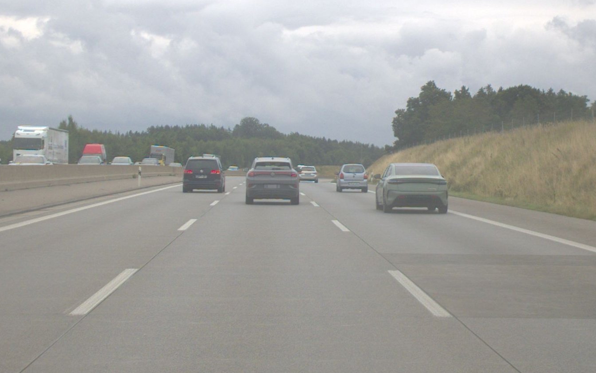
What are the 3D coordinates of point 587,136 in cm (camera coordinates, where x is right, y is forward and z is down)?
(1523, 7995, -261)

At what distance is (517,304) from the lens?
16.0m

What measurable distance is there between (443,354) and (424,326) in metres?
2.02

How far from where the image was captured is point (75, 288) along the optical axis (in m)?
17.2

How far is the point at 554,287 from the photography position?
1812cm

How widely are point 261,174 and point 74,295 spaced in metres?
33.4

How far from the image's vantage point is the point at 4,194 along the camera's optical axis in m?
46.7

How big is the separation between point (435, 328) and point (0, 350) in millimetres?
4077

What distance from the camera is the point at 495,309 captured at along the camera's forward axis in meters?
15.4

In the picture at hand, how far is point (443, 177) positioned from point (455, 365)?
31351 millimetres

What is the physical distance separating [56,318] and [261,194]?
35.6 m

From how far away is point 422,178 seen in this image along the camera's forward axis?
4232 cm

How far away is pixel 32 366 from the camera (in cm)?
1095

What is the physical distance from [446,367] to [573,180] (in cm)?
5722

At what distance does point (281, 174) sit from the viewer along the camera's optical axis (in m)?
49.5

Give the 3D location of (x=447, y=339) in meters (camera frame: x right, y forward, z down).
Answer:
(1.26, 12.85, 1.28)

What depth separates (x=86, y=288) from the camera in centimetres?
1721

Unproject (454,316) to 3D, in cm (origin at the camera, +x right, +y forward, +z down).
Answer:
(152, 1480, 126)
